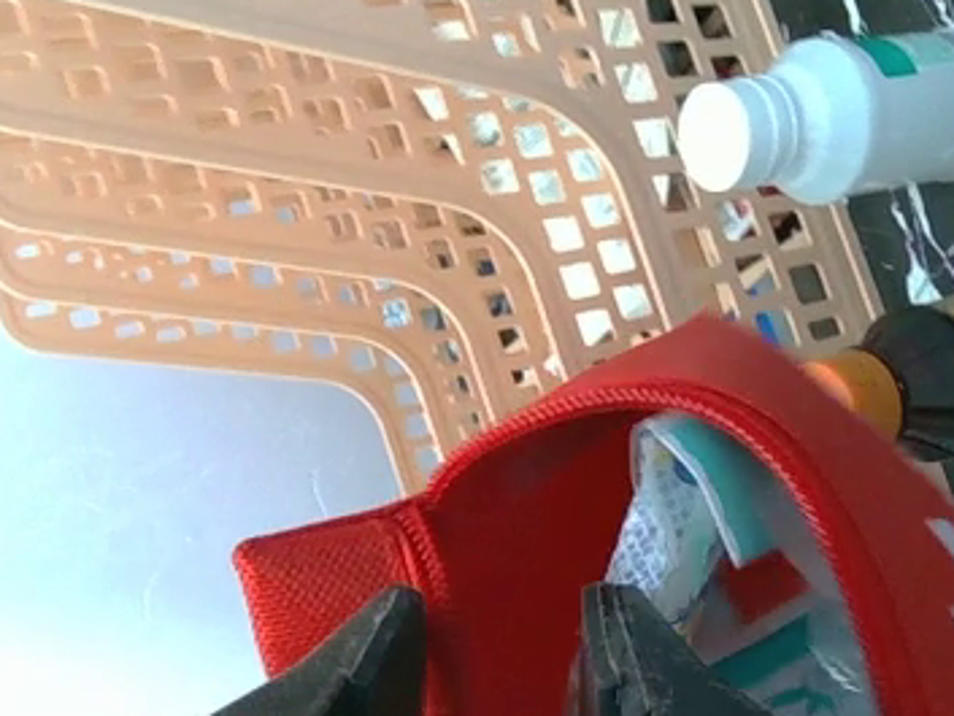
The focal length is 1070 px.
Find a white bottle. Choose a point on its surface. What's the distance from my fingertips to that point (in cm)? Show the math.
Where the fingertips would meet: at (500, 603), depth: about 14.9 cm
White bottle: at (866, 114), depth: about 28.7 cm
Ahead = object depth - fingertip depth = 28.7 - 14.9 = 13.8 cm
Right of the fingertips: about 9.1 cm
Down from the fingertips: about -11.6 cm
Straight-line distance = sqrt(ahead^2 + right^2 + down^2) = sqrt(13.8^2 + 9.1^2 + (-11.6)^2) = 20.2 cm
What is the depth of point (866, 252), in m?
0.384
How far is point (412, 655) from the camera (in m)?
0.134
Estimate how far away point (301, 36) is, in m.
0.316
